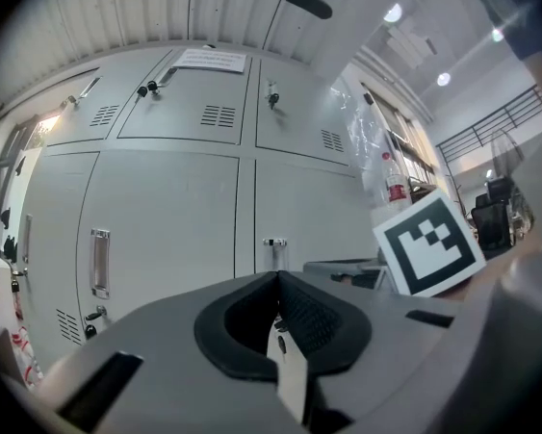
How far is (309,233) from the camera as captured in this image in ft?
0.870

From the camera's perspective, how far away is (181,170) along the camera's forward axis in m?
0.218

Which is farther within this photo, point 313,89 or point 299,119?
point 313,89

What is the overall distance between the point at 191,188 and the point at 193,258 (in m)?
0.111

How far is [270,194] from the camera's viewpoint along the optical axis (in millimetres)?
257

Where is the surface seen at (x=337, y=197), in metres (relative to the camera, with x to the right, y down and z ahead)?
(0.148, -0.042, 0.303)

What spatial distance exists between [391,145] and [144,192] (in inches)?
87.67

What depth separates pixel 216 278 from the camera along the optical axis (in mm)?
206

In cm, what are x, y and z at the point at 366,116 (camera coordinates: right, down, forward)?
(52.0, -53.9, 59.0)

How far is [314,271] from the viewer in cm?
17.2

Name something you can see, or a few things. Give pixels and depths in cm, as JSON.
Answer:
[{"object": "small handle", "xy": [274, 243], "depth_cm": 24.2}]

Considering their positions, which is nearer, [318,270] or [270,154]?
[318,270]

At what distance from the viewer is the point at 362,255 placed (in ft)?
0.966

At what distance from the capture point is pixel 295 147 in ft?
0.970

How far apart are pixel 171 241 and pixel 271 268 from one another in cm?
16.1

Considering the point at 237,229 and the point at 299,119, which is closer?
the point at 237,229

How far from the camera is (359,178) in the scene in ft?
1.117

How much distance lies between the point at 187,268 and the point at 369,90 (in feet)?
15.743
